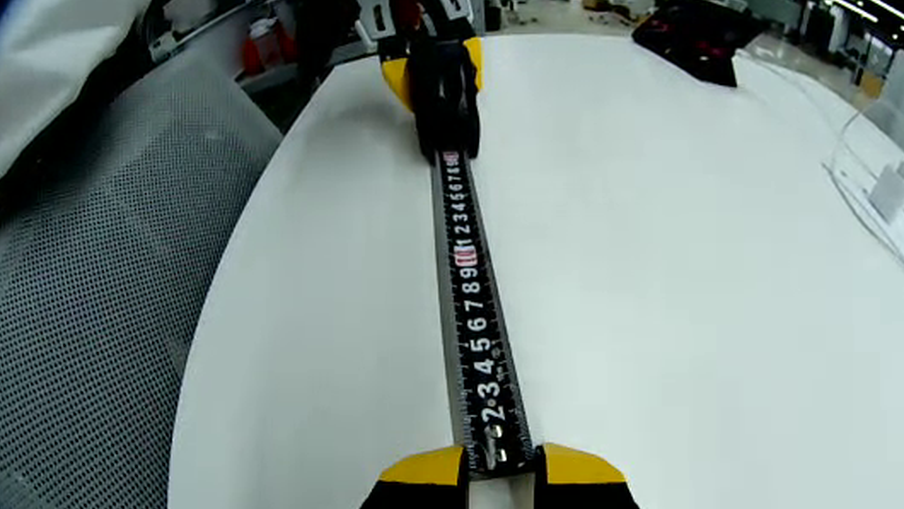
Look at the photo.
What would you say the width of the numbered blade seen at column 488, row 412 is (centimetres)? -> 2.6 cm
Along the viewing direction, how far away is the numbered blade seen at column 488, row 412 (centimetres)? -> 12.4 cm
